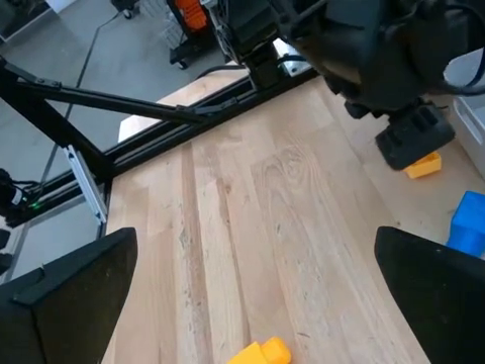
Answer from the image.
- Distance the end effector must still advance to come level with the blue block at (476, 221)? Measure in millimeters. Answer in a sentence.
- In the pointing direction, the distance still to close between the jaws and the blue block at (476, 221) is 159 millimeters.
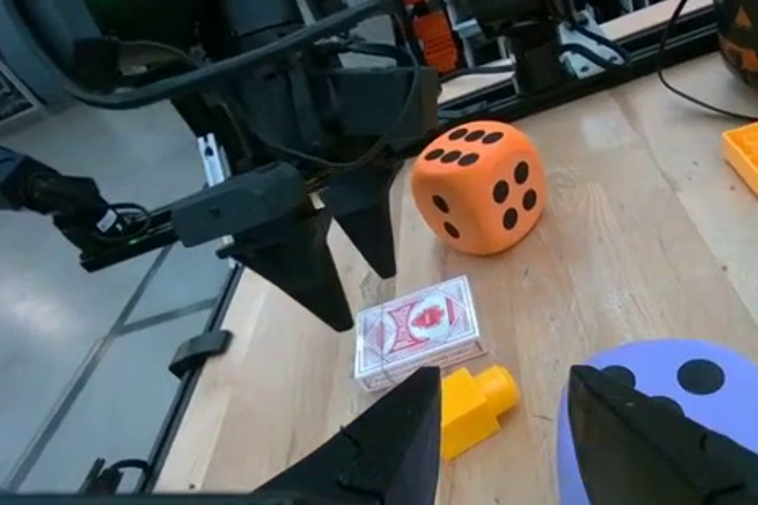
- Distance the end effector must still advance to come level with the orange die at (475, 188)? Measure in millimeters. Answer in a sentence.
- In the pointing direction, the distance still to close between the jaws and the orange die at (475, 188) is 291 millimeters.
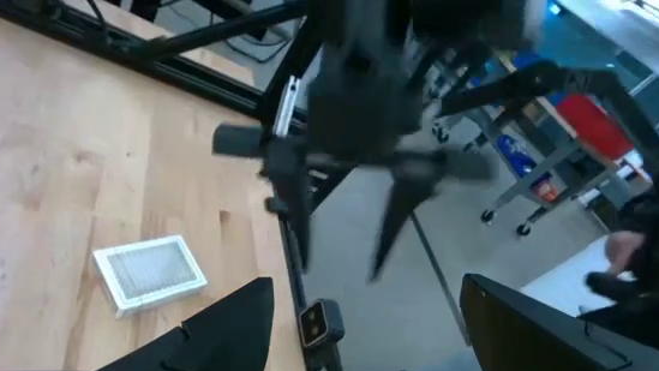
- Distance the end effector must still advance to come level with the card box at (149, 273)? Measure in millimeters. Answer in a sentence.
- In the pointing direction, the distance still to close between the jaws and the card box at (149, 273) is 240 millimeters.
